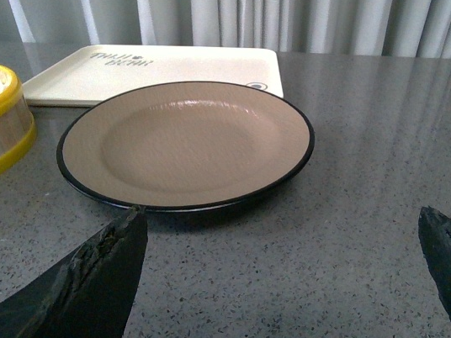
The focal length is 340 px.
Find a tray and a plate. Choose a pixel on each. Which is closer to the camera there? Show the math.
Tray: pixel (98, 73), depth ≈ 56.9 cm
Plate: pixel (191, 145), depth ≈ 33.1 cm
Depths: 33.1 < 56.9
Answer: plate
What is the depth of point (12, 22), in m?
0.75
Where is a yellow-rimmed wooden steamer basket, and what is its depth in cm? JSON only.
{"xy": [7, 132], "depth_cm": 32.5}
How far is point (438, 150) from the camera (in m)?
0.37
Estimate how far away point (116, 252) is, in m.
0.08
